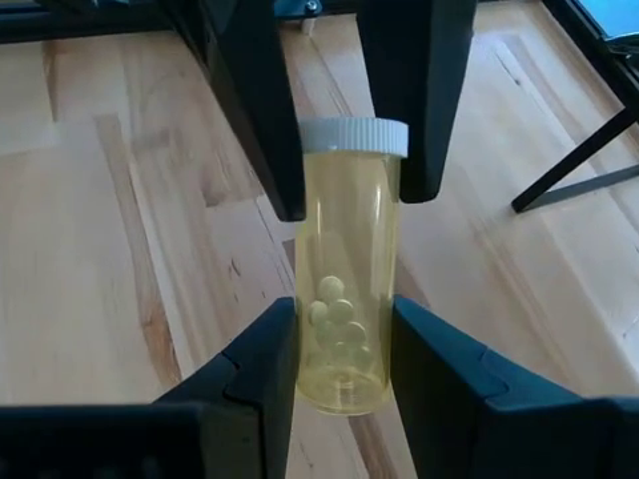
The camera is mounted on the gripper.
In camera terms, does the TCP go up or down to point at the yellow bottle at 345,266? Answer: up
